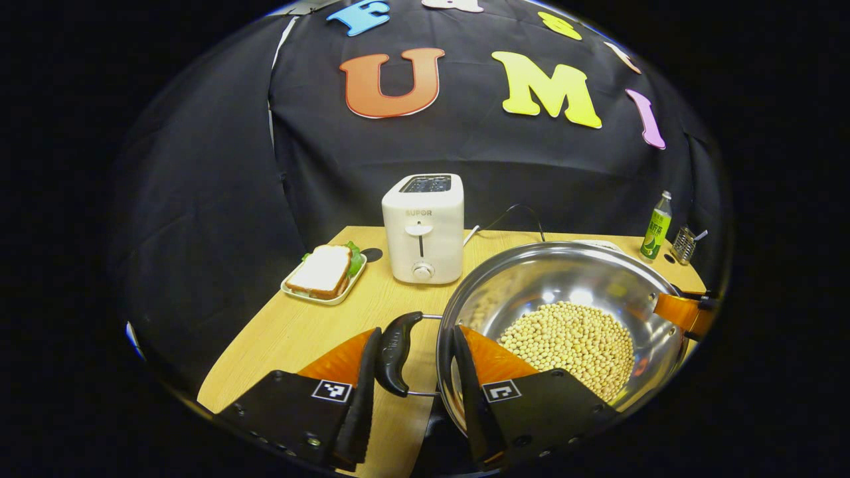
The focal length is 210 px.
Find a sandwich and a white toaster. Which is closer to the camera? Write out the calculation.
Sandwich: at (320, 279), depth ≈ 30.4 cm
White toaster: at (423, 201), depth ≈ 27.1 cm
Comparison: 27.1 < 30.4
Closer to the camera: white toaster
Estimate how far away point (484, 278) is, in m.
0.19
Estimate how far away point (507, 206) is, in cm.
55.8
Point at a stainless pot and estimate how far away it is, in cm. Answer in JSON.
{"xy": [544, 273], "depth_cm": 21.3}
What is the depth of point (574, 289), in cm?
20.7
